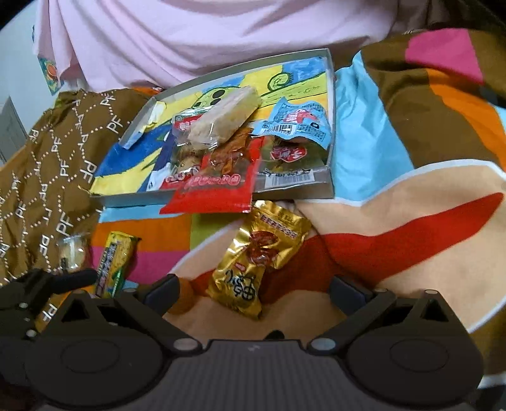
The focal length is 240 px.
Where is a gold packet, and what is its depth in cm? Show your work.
Position in the image: (271, 234)
Edge pixels: (228, 307), (286, 209)
Span in pixels = √((286 − 228)² + (307 − 209)²) = 114 px
Actual span ≈ 9.7 cm
Distance from the camera = focal length × actual span ÷ span in pixels = 240 × 9.7 ÷ 114 = 20.4 cm
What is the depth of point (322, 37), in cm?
29.6
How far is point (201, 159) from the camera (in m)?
0.247
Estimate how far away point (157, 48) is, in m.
0.379
